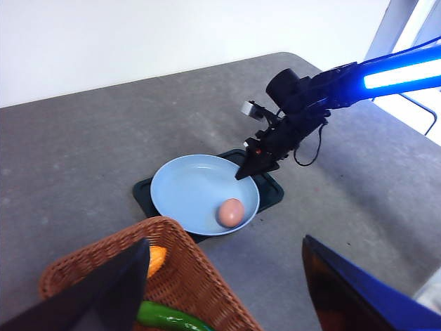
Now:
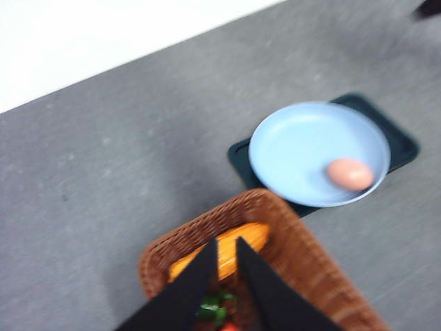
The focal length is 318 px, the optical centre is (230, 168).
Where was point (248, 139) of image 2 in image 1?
[150, 179]
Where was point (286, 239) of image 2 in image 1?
[180, 259]
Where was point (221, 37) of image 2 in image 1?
[133, 91]
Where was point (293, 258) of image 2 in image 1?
[185, 275]
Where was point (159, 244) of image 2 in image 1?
[61, 262]
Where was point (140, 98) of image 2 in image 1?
[47, 134]
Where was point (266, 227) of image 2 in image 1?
[164, 249]
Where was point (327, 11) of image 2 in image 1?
[223, 85]
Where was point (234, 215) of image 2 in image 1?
[136, 238]
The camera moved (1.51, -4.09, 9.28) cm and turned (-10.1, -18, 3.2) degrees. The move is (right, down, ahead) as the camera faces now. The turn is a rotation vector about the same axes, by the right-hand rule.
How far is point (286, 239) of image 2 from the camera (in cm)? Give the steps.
Match in image 1: (180, 259)
Lens distortion: small
Without the rotation = (180, 259) rotated by (10.1, 18, -3.2) degrees = (284, 200)
Shift in y = 200 − 239 = -39 px
Pixels from centre = 200 − 168 = 32 px
Depth = (focal length × move down − pixels from centre × move ahead) ÷ shift = (318 × (-4.09) − 32 × 9.28) ÷ (-39) = (-1300.62 − 296.96) ÷ (-39) = -1597.58 ÷ (-39) = 41.0 cm
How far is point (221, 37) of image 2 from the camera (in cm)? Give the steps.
Match in image 1: (133, 91)
Lens distortion: small
Without the rotation = (133, 91) rotated by (10.1, 18, -3.2) degrees = (228, 36)
Shift in x = 228 − 221 = 7 px, too small to triangulate
Depth ≈ 74.6 cm
